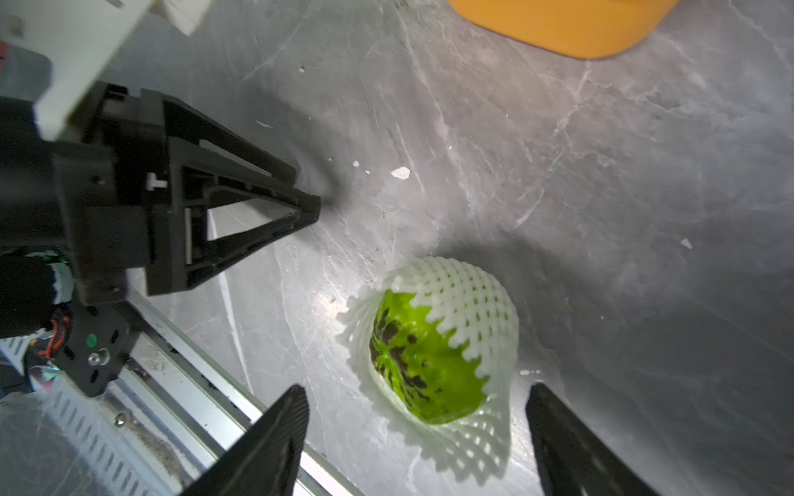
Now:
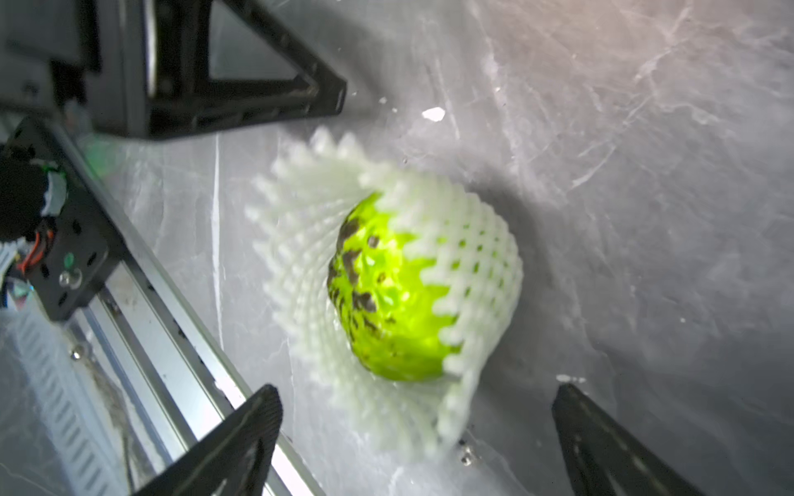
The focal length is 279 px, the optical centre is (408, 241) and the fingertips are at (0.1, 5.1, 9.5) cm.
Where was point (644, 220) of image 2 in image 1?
[570, 246]
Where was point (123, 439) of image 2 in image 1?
[180, 483]
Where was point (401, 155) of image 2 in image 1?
[379, 211]
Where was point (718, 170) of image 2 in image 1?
[618, 202]
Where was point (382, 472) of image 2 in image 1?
[401, 465]
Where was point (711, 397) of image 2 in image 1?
[624, 370]
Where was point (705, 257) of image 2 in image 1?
[613, 269]
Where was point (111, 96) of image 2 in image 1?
[162, 270]
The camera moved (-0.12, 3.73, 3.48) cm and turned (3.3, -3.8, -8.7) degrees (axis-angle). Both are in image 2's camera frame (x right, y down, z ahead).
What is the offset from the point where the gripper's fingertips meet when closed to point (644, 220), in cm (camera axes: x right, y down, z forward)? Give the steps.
Match in image 1: (570, 246)
Lens distortion: small
With the camera's turn undone = (570, 246) rotated by (-3.3, 3.8, 8.7) degrees = (593, 290)
Parallax in y = 290 − 220 = 70 px
Pixels from centre = 290 − 241 = 49 px
Depth = (focal length × move down − pixels from centre × move ahead) / parallax = (279 × 3.73 − 49 × 3.48) / 70 = (1040.67 − 170.52) / 70 = 870.15 / 70 = 12.4 cm
Right of the camera = (x − centre x) × depth / focal length = (644 − 408) × 12.4 / 279 = 10.5 cm
Down from the camera = (y − centre y) × depth / focal length = (220 − 241) × 12.4 / 279 = -0.9 cm
From the fingertips = (right, down, depth) − fingertips = (10.5, -0.9, 12.4) − (0.1, 5.1, 9.5) = (10.4, -6.0, 2.9) cm
Between the fingers? no
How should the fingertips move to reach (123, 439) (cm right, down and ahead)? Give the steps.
Match in image 1: (180, 483)
Lens distortion: small, but non-square pixels can throw off triangulation
Depth ≈ 18.1 cm
Right of the camera ≈ -18.6 cm
Down from the camera ≈ 12.0 cm
From the fingertips = (right, down, depth) − fingertips = (-18.6, 12.0, 18.1) − (0.1, 5.1, 9.5) = (-18.7, 6.9, 8.6) cm
Between the fingers? no
